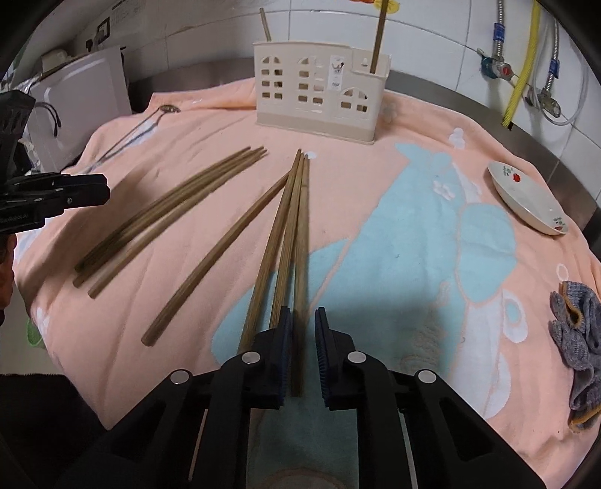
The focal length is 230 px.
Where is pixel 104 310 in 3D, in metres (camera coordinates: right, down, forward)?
(-0.144, 0.040, 0.122)

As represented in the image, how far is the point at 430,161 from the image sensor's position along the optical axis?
0.936 feet

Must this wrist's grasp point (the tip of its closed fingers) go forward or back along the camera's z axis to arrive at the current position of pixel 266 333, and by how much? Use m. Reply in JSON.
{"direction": "back", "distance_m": 0.032}

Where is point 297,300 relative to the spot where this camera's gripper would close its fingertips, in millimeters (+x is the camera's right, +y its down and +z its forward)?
(-2, -9, 10)

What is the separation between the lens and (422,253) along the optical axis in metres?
0.169

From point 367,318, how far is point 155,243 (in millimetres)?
171

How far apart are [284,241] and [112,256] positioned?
0.503 feet

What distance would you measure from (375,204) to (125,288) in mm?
225

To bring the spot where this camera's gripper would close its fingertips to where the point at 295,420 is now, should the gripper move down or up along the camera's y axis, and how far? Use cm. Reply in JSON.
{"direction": "down", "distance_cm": 4.7}

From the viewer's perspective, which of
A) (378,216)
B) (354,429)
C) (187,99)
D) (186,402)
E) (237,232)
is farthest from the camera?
(187,99)

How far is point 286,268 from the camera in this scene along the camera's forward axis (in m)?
0.153

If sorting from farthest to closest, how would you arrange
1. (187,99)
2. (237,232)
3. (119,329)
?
(187,99), (237,232), (119,329)

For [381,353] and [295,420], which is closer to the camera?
[295,420]

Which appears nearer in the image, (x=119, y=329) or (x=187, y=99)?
(x=119, y=329)

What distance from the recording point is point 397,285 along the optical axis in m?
0.150

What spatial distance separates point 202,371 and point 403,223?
0.192 meters

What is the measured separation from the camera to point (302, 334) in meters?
0.127

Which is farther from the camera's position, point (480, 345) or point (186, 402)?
point (480, 345)

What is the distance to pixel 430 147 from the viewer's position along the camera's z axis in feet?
1.060

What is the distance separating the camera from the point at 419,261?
0.164 meters

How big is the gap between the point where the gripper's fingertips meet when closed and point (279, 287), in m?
0.026

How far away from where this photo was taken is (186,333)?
0.400 feet

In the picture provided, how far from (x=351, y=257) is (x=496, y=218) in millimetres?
222

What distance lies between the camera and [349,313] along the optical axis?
0.136 meters

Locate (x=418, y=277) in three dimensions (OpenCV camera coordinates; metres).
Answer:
(0.087, 0.016, 0.154)

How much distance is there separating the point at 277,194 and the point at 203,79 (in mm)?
421

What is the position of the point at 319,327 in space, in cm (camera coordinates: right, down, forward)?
(0.9, 3.3, 10.3)
